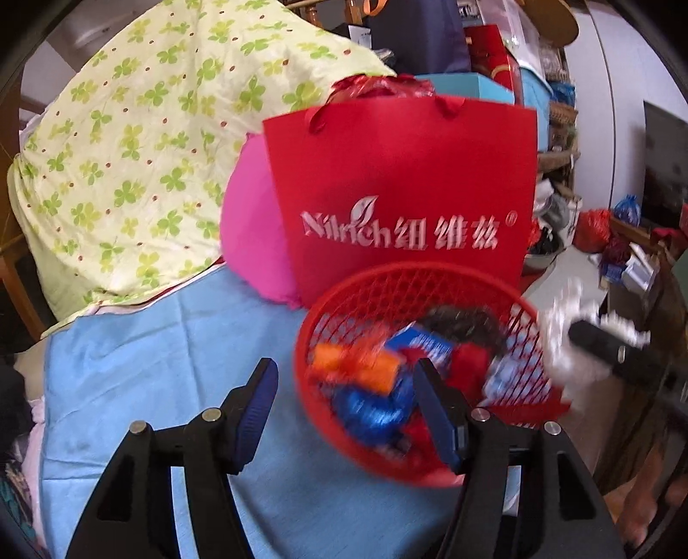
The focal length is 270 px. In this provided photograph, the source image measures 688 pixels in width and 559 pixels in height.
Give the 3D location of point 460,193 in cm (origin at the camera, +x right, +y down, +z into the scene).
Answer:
(12.1, -10.5, 24.0)

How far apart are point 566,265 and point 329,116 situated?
159.4 cm

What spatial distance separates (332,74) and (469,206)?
0.465 meters

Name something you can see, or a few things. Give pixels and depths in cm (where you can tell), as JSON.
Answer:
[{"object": "red Nilrich paper bag", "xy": [400, 194], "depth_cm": 25.5}, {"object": "pink cushion", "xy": [250, 228], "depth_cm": 45.8}, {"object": "green clover-print sheet", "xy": [142, 142], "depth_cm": 61.3}, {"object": "orange packet", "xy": [357, 366], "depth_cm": 18.9}, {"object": "red mesh basket", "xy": [413, 284]}]

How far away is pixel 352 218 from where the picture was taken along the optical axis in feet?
0.973

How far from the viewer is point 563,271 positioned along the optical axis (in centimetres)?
109.2

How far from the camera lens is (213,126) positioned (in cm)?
59.7

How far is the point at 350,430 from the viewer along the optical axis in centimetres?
18.1

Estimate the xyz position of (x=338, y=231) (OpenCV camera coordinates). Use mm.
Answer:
(-6, -79, 321)

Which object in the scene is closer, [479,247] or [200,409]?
[479,247]

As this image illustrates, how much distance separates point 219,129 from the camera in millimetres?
604

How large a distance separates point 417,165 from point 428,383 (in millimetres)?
215

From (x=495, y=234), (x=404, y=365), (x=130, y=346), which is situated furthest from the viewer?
(x=130, y=346)

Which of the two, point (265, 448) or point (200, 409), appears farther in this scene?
point (200, 409)

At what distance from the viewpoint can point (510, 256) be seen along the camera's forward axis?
274mm

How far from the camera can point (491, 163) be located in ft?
0.696

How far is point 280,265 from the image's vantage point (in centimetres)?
45.6

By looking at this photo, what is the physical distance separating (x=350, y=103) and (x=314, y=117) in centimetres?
3.9
